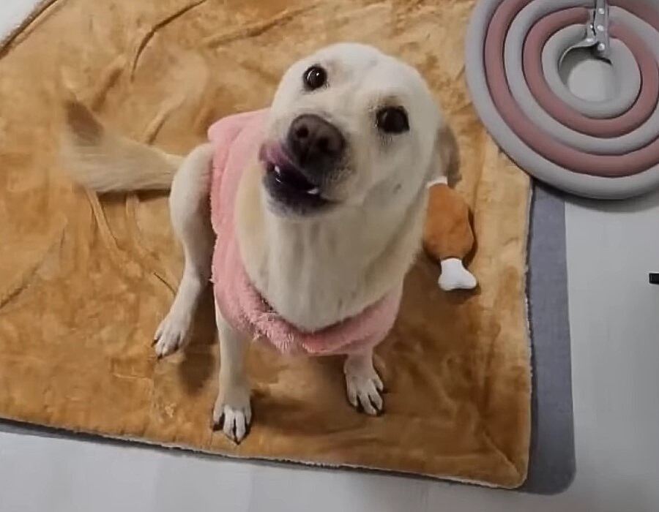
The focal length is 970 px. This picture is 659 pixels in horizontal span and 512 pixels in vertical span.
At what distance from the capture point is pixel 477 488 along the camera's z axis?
147 cm

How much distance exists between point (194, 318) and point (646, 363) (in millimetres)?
738

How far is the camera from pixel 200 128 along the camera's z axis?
5.72ft

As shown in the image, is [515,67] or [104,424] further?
[515,67]

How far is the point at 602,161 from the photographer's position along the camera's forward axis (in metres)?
1.72

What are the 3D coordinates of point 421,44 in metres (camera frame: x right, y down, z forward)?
(0.18, -0.40, 1.87)

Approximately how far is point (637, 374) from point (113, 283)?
0.86 meters

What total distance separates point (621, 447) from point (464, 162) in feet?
1.84

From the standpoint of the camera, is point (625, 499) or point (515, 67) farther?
point (515, 67)

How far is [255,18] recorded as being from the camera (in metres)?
1.87

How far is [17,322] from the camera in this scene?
1.54 m

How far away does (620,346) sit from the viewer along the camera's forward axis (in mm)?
1607

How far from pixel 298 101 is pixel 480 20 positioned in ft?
2.81

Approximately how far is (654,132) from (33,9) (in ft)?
3.81

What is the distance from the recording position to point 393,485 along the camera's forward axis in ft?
4.81

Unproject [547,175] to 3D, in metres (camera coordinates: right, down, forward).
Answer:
(0.38, -0.14, 1.71)

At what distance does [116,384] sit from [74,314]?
141 mm

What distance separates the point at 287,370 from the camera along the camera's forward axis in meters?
1.54

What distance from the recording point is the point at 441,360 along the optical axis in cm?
156

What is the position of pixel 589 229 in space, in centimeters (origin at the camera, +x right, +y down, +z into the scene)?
(46, -5, 170)
